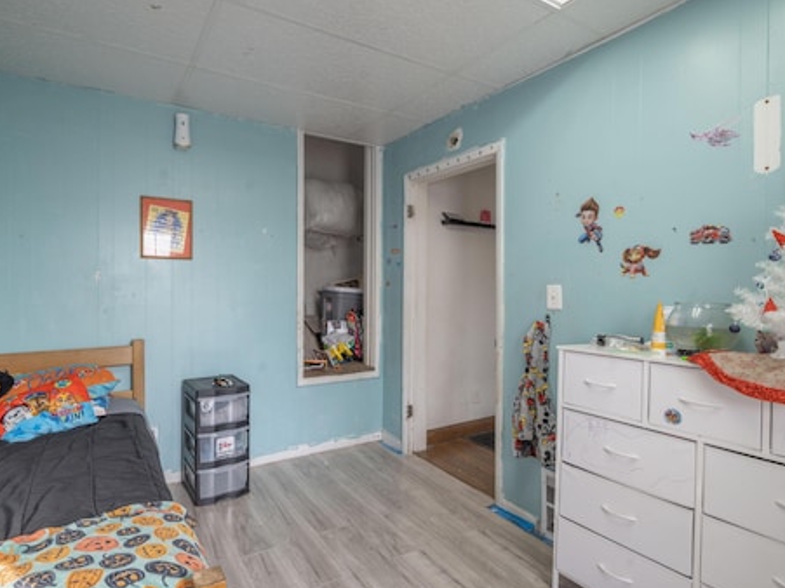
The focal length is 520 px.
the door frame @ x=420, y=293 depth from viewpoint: 3.30 m
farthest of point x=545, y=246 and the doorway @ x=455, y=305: the doorway @ x=455, y=305
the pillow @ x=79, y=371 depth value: 2.44 m
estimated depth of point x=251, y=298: 3.08 m
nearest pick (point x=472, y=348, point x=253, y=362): point x=253, y=362
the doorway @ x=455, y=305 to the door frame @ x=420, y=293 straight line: 0.40 m
